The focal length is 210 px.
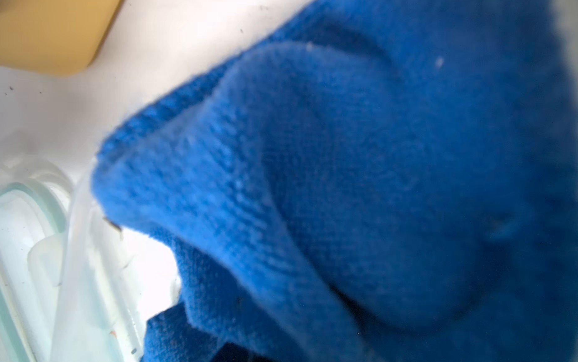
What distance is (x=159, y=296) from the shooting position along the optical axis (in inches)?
4.88

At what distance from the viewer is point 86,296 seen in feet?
0.465

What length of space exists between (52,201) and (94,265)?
47mm

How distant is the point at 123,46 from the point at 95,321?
0.544 feet

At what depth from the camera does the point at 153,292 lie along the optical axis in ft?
0.410

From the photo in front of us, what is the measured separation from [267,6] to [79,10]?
3.54 inches

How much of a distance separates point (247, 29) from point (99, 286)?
17.0 cm

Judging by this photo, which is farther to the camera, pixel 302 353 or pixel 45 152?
pixel 45 152

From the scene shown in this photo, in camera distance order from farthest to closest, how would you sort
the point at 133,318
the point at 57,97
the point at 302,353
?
the point at 133,318 → the point at 57,97 → the point at 302,353

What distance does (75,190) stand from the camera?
4.89 inches

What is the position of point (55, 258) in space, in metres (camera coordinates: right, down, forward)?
(-0.159, 0.049, 0.142)

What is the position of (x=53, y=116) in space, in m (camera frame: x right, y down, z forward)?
(-0.133, -0.034, 0.116)

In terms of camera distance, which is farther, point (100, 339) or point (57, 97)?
point (100, 339)

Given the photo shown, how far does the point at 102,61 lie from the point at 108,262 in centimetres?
10.8

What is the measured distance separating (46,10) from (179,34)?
57 mm

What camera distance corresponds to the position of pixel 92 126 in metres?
0.109

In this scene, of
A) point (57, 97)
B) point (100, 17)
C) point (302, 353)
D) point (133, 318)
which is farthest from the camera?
point (133, 318)

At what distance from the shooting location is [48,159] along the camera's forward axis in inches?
4.94

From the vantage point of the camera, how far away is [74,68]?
10.4 cm

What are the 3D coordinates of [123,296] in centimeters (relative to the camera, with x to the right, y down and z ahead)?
(-10.5, 6.8, 13.3)

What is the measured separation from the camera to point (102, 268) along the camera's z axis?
13.3cm

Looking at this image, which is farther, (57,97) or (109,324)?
(109,324)

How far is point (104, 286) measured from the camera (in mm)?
135
